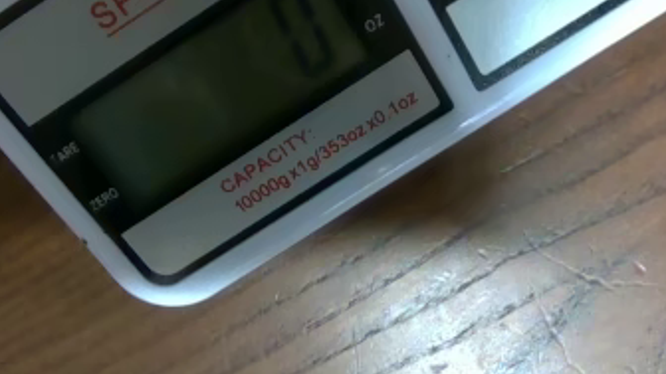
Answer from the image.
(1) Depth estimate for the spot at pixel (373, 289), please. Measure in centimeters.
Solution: 15 centimeters
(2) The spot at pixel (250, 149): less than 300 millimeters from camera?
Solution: yep
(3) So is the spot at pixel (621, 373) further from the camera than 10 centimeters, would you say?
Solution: yep
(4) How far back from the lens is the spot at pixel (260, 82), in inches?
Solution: 5 inches
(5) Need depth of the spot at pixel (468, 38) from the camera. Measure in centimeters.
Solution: 12 centimeters
